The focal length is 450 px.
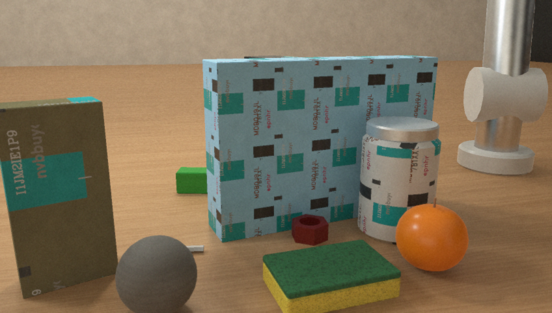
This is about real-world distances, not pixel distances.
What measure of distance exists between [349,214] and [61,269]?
33.6 centimetres

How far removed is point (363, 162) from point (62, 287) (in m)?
0.34

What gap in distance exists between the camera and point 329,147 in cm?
54.0

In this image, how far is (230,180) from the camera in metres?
0.50

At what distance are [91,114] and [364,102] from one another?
12.12 inches

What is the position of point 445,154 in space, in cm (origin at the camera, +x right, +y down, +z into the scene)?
(33.5, -0.5, 89.2)

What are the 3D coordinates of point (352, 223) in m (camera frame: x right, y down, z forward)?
(0.096, 0.085, 0.566)

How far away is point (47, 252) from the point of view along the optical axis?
0.41 m

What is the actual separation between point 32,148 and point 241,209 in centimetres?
22.3

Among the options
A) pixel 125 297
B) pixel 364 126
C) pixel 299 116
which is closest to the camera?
pixel 125 297

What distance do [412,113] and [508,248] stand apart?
0.638 ft

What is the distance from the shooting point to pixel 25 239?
393 mm

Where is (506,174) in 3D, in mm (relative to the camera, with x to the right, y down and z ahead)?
(384, 30, 753)

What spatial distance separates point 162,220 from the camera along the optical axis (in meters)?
0.57

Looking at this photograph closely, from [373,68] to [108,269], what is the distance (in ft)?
1.20

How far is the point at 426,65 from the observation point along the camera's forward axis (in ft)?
1.87

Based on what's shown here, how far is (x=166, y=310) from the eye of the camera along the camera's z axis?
35.9 centimetres

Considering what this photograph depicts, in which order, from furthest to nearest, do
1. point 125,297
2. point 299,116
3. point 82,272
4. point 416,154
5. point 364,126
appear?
point 364,126 > point 299,116 > point 416,154 > point 82,272 > point 125,297

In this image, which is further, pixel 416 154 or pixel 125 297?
pixel 416 154

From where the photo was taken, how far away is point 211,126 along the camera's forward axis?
1.642 feet

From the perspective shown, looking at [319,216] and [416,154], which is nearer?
[416,154]

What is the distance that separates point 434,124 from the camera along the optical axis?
497 millimetres

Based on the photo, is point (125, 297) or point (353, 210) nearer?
point (125, 297)
